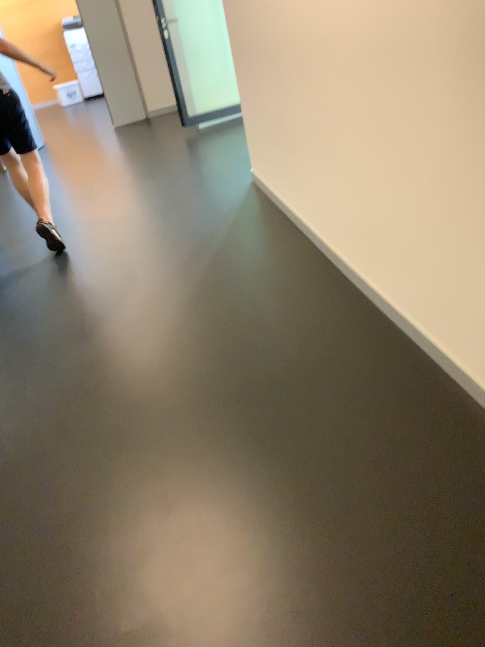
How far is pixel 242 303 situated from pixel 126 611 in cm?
156

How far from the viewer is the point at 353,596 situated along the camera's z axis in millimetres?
1398

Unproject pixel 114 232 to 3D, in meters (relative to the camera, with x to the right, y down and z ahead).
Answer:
(-0.92, -0.63, 3.83)

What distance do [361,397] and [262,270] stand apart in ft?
3.78

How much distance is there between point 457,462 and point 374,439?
269mm

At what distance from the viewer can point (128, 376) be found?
2385 millimetres

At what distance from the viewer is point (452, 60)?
1.46 m

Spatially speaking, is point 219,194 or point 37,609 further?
point 219,194

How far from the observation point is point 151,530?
1682 millimetres

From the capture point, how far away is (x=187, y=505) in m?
1.74

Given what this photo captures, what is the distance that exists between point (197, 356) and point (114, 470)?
0.67 metres

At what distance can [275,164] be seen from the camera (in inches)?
133

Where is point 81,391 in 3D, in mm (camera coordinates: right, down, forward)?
(-708, 305, 2348)

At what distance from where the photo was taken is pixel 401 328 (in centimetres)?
225

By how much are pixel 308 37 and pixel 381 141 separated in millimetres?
697

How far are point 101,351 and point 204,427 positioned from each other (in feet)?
2.65

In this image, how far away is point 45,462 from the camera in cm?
203

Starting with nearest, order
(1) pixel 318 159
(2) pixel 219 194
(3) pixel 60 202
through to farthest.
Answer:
(1) pixel 318 159 < (2) pixel 219 194 < (3) pixel 60 202

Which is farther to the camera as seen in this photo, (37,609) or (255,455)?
(255,455)

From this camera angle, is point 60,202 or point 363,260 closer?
point 363,260

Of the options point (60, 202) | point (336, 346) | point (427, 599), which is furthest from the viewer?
point (60, 202)

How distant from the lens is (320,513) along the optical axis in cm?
162

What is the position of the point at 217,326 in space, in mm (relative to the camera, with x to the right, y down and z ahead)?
(-126, 21, 2586)
